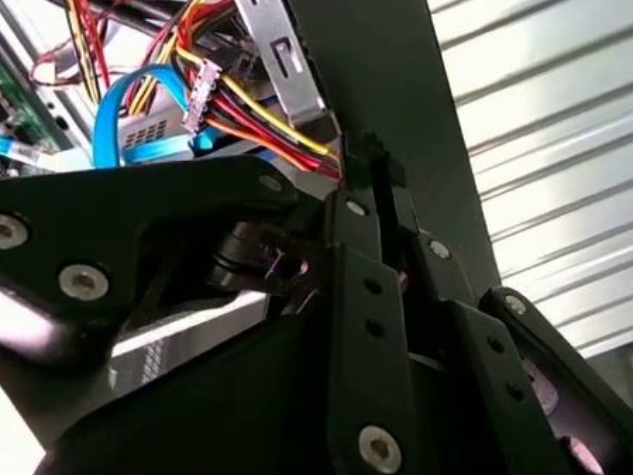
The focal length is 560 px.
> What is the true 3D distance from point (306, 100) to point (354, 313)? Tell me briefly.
approx 96 mm
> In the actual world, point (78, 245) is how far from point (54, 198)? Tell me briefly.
Around 10 mm.
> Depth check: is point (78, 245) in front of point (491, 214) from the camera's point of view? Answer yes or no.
Yes.
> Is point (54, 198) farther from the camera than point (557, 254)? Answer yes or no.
No.
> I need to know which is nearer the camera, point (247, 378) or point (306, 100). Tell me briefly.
Point (247, 378), I think.
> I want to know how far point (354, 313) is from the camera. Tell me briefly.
Approximately 85 mm.
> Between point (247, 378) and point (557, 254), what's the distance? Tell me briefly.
That's roughly 418 mm.
